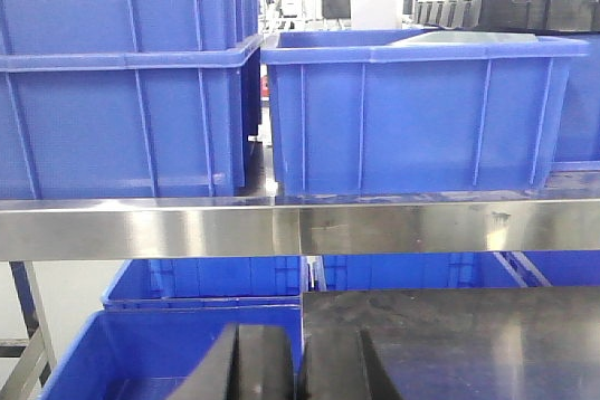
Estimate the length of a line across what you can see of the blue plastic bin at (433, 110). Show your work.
True size ≈ 32.1 cm
Opposite edges: (271, 114), (560, 108)
Size in the image = √((560 - 271)² + (114 - 108)²) = 289 px
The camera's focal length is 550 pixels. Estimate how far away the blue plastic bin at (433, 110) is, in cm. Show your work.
Distance = focal length × true size / size in the image = 550 × 32.1 / 289 = 61.1 cm
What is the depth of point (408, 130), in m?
0.63
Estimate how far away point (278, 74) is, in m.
0.61
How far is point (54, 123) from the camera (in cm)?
61.3
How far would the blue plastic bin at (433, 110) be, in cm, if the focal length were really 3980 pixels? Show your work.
Distance = focal length × true size / size in the image = 3980 × 32.1 / 289 = 442.1 cm
